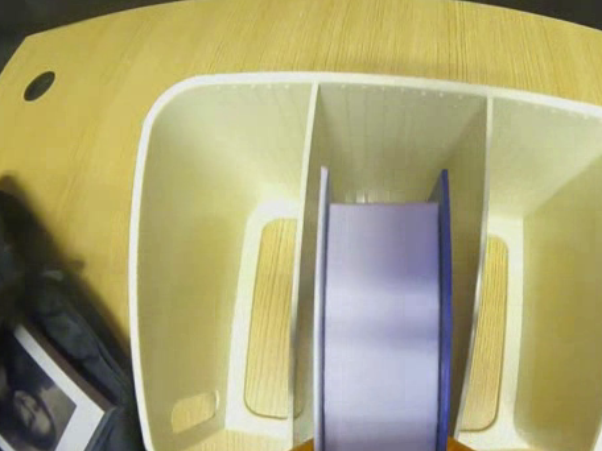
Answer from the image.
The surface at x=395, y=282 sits 11.3 cm from the camera.
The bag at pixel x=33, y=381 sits 31.4 cm from the camera.
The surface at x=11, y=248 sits 34.1 cm from the camera.
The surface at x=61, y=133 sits 45.2 cm from the camera.
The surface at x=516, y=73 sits 37.6 cm from the camera.
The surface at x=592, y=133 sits 17.0 cm from the camera.
